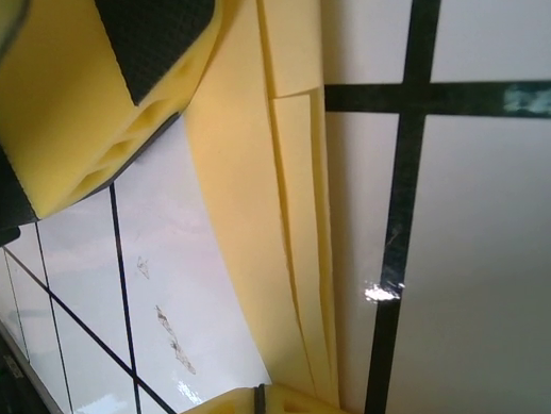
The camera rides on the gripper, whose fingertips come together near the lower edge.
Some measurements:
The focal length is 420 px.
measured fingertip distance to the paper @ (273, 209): 5 centimeters.
